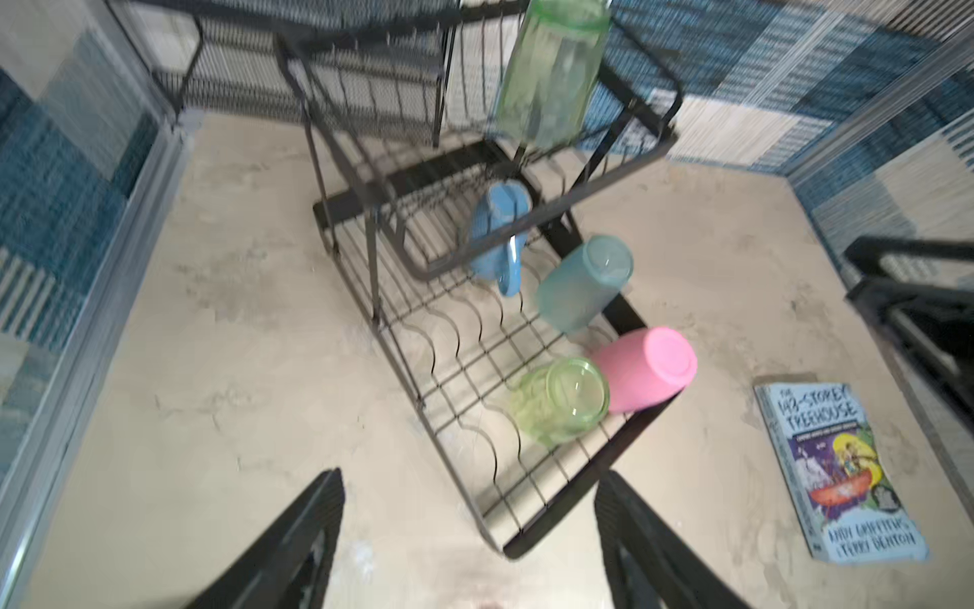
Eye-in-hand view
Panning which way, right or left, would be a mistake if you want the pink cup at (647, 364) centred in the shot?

left

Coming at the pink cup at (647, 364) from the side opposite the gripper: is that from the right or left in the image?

right

